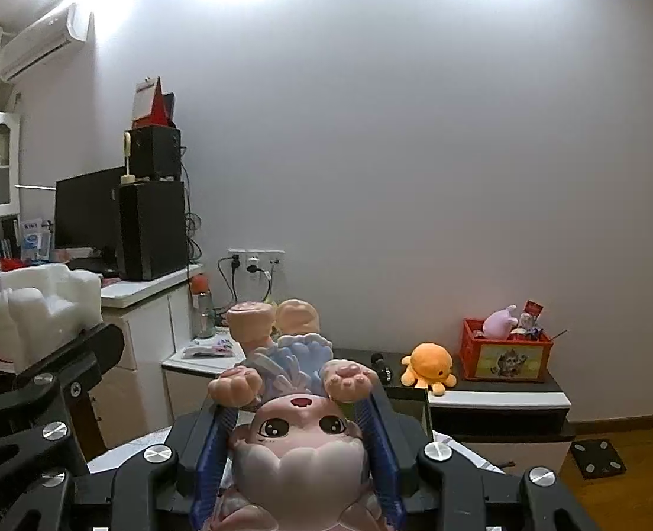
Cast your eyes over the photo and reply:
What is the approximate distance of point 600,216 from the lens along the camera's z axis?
1178 mm

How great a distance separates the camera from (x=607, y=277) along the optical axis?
1208mm

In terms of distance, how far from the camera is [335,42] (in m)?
1.254

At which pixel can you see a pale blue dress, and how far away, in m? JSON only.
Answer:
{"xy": [296, 361], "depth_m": 0.104}

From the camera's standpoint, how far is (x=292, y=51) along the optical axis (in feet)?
4.226

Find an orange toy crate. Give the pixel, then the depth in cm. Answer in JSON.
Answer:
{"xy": [509, 359], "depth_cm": 113.3}

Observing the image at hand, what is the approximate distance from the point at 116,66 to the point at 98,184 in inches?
26.34

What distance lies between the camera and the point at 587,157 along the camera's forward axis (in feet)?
3.776

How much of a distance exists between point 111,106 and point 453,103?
5.147 ft

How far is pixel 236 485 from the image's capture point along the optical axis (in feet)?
0.252

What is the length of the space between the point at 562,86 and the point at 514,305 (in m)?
0.930

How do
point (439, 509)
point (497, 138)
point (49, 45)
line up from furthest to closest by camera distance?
point (49, 45)
point (497, 138)
point (439, 509)

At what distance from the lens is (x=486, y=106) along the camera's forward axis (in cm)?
120.3

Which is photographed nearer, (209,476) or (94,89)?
(209,476)

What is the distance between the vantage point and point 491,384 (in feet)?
3.682

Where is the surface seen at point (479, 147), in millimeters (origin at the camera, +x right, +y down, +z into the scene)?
(580, -446, 1237)

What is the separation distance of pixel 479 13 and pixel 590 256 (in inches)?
41.96

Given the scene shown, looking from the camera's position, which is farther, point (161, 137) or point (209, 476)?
point (161, 137)

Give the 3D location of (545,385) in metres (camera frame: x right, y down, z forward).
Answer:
(0.789, 0.405, 1.079)
